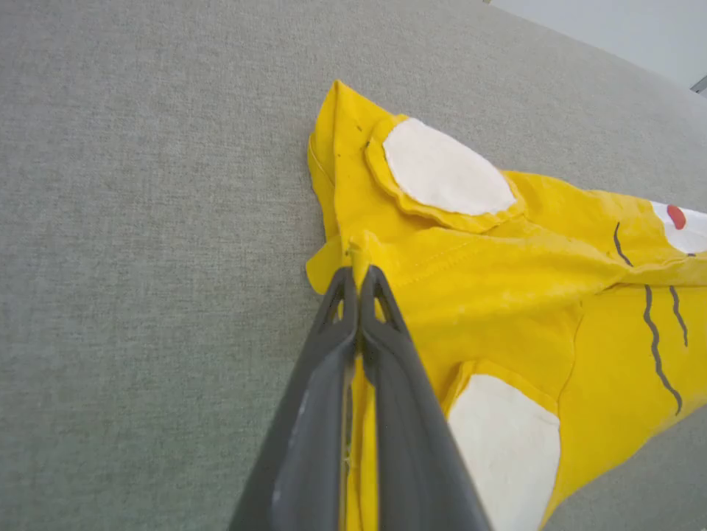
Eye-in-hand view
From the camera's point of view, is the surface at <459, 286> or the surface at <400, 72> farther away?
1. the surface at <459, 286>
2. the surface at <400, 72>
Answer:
2
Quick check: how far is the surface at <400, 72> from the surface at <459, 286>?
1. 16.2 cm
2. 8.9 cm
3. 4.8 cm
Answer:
1
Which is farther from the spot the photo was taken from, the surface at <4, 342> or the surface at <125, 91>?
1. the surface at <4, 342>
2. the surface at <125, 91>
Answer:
2
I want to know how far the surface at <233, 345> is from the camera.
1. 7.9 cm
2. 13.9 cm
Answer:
2
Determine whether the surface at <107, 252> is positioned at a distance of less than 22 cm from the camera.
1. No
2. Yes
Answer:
2
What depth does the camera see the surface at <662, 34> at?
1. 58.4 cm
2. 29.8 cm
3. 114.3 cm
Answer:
3
